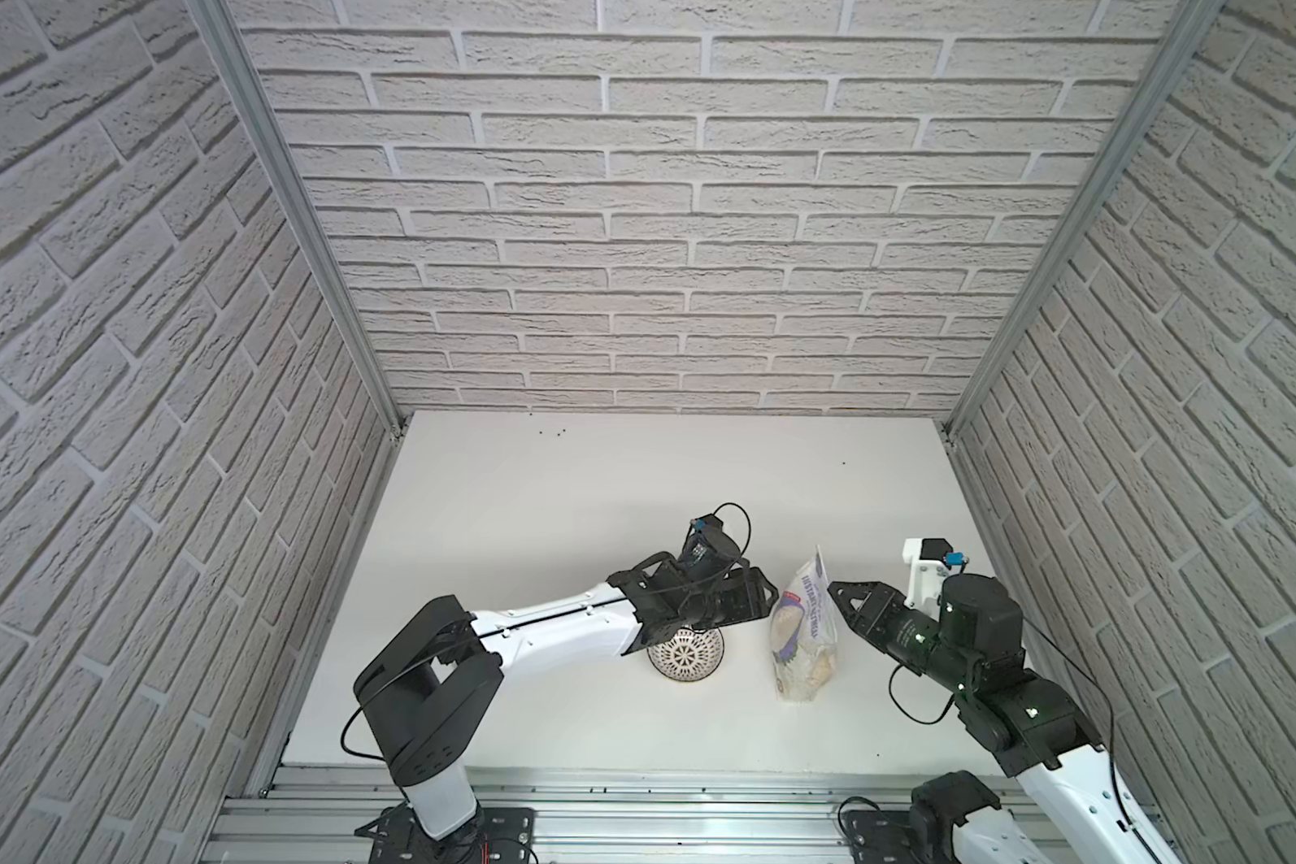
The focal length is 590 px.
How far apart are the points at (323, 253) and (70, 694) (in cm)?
69.2
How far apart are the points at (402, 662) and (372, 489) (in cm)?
78.1
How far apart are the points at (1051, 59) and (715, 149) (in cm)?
44.0
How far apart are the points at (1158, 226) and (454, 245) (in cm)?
100.6
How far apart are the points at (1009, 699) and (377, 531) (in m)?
0.996
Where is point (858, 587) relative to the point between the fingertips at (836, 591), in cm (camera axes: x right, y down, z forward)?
1.2, -1.4, -4.8
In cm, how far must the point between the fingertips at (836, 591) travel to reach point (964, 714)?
22.0
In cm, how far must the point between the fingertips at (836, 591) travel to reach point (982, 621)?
22.3
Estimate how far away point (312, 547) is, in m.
0.973
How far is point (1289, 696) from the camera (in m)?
0.613
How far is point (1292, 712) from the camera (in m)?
0.609
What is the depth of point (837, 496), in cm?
116.2
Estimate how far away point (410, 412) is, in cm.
124.5
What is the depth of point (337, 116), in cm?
81.9
